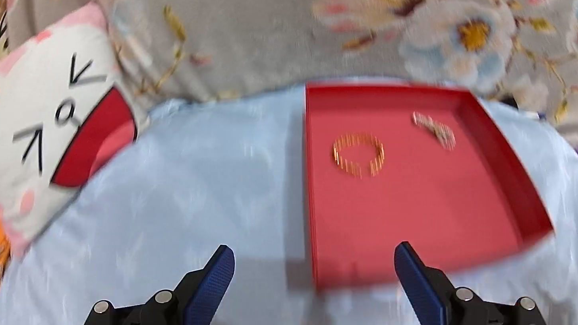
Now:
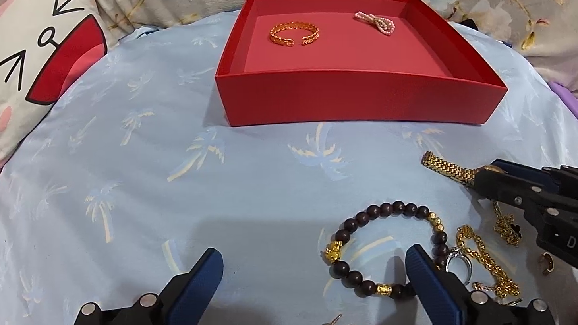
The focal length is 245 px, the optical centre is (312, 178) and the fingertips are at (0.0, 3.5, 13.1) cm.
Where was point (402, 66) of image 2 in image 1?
[467, 209]
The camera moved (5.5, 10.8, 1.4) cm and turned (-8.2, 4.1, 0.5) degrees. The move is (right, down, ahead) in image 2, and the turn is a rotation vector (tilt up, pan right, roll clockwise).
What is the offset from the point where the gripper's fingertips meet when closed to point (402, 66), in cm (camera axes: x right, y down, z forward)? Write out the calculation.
Match in image 1: (467, 209)
Lens distortion: too large to triangulate
Depth ≈ 23.5 cm
Right of the camera ≈ 9.9 cm
Down from the camera ≈ -12.3 cm
Offset = (right, down, depth) - fingertips = (9.9, -12.3, 23.5) - (0.0, 3.5, 13.1) = (9.9, -15.8, 10.4) cm
If I closed now, would that point be between the fingertips? no
